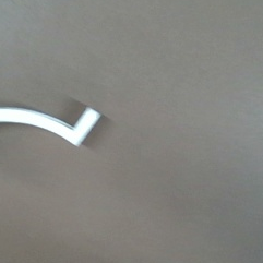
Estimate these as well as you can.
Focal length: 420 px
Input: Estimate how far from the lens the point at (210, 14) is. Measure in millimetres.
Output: Seen from the camera, the point at (210, 14) lies at a depth of 291 millimetres.
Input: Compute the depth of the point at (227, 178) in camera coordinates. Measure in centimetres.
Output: The point at (227, 178) sits 30.6 centimetres from the camera.
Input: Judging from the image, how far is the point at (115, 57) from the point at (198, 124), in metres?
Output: The vector from the point at (115, 57) to the point at (198, 124) has a length of 0.073 metres.
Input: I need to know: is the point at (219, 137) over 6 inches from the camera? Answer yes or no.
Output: Yes.
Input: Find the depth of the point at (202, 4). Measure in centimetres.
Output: Along the camera's viewing axis, the point at (202, 4) is 29.0 centimetres out.
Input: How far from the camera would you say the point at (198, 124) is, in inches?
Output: From the lens, the point at (198, 124) is about 11.8 inches away.
